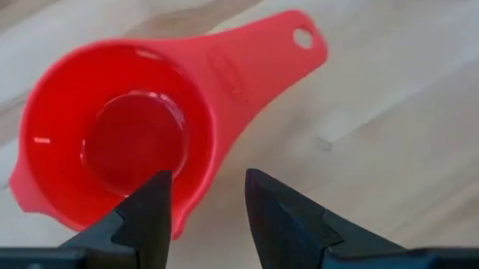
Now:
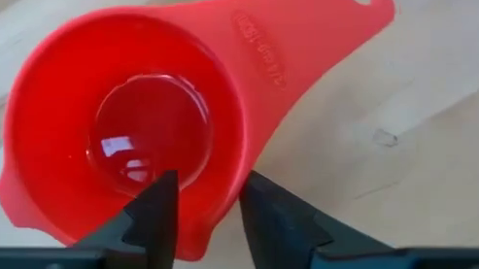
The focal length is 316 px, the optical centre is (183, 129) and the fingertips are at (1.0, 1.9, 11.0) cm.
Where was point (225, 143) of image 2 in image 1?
[196, 145]
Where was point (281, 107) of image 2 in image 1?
[243, 120]
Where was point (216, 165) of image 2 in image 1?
[191, 165]
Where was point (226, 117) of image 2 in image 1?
[200, 127]
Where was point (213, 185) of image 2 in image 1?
[188, 180]
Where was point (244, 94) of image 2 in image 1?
[214, 110]
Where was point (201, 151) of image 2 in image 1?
[176, 152]
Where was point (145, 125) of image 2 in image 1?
[132, 134]
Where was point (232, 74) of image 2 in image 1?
[205, 94]
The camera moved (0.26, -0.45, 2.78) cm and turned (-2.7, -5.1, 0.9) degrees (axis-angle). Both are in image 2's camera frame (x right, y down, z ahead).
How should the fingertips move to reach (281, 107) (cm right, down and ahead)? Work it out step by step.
Match in image 1: (243, 120)
Lens distortion: small
Without the rotation = (243, 120) rotated by (2.7, 5.1, -0.9) degrees = (273, 104)
Parallax in x = 273 - 281 = -8 px, too small to triangulate
Estimated depth ≈ 9.5 cm
Right of the camera = (x - centre x) × depth / focal length = (281 - 183) × 9.5 / 316 = 2.9 cm
Down from the camera = (y - centre y) × depth / focal length = (107 - 129) × 9.5 / 316 = -0.7 cm
Offset = (right, down, depth) - fingertips = (2.9, -0.7, 9.5) - (1.0, 1.9, 11.0) = (1.9, -2.6, -1.5) cm
Is that point where the fingertips would close? no
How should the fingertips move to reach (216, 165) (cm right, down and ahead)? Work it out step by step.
Match in image 1: (191, 165)
Lens distortion: small
Without the rotation = (191, 165) rotated by (2.7, 5.1, -0.9) degrees = (220, 150)
Parallax in y = 150 - 165 = -15 px
Pixels from centre = 150 - 129 = 21 px
Depth = (focal length × move down - pixels from centre × move ahead) / parallax = (316 × (-0.45) - 21 × 2.78) / (-15) = (-142.2 - 58.38) / (-15) = -200.58 / (-15) = 13.4 cm
Right of the camera = (x - centre x) × depth / focal length = (216 - 183) × 13.4 / 316 = 1.4 cm
Down from the camera = (y - centre y) × depth / focal length = (165 - 129) × 13.4 / 316 = 1.5 cm
Offset = (right, down, depth) - fingertips = (1.4, 1.5, 13.4) - (1.0, 1.9, 11.0) = (0.4, -0.4, 2.4) cm
Is that point where the fingertips would close? no
